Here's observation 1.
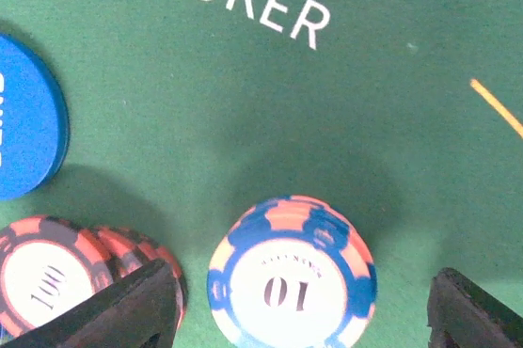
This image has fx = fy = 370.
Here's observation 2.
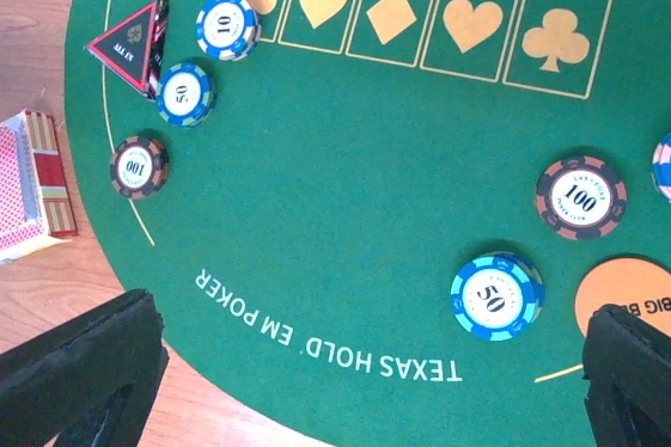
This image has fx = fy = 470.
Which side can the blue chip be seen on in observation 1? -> left
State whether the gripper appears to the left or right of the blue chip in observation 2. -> left
